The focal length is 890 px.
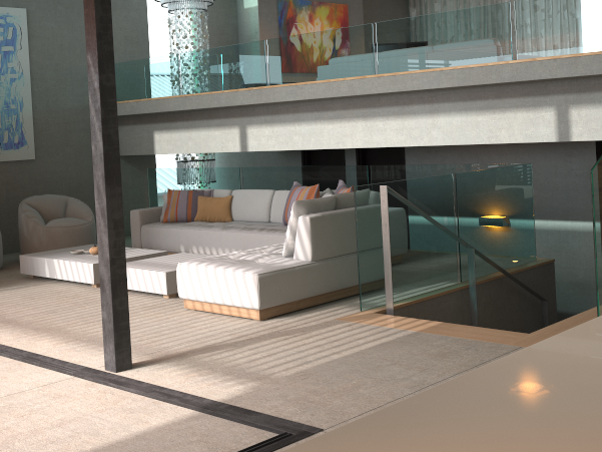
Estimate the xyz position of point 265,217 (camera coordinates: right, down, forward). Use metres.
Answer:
(-0.40, -0.10, 10.19)

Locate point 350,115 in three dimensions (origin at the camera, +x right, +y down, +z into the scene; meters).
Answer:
(0.55, -1.23, 9.79)

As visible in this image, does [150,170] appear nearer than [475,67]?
No

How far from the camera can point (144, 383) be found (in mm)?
5341

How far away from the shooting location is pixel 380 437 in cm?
159

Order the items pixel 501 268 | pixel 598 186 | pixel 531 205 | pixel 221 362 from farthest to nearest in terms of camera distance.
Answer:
pixel 531 205, pixel 501 268, pixel 221 362, pixel 598 186

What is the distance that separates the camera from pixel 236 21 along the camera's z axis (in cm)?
1462

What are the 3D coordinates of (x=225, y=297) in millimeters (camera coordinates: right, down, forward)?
(-585, 548, 7013)

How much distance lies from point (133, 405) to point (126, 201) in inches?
335

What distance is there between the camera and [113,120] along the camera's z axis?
5511 mm

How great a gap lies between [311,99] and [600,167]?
5.12 metres

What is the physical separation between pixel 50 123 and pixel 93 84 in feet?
23.6

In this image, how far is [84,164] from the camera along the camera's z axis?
12.7 m

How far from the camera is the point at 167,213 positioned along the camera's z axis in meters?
10.7

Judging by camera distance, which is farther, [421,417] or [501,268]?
[501,268]

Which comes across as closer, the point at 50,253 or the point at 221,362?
the point at 221,362

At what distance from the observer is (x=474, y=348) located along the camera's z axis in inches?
224

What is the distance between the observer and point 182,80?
1164 centimetres

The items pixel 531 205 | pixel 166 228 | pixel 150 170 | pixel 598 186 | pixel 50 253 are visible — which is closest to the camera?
pixel 598 186

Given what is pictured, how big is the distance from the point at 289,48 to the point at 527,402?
29.0 ft

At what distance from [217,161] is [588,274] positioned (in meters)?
6.35

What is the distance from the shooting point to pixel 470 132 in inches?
343

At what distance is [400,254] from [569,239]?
11.2 ft
